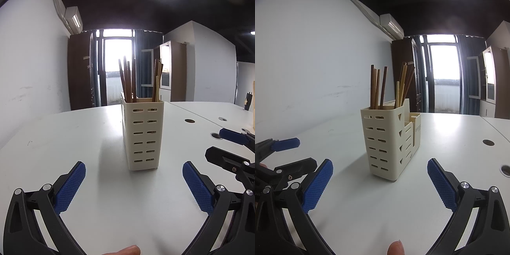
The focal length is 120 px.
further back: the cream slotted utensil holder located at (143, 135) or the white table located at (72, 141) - The white table.
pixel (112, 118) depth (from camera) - 65.3 cm.
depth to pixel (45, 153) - 34.9 cm.
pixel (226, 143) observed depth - 35.7 cm.
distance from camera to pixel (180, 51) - 193.2 cm.
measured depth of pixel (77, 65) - 186.7 cm.
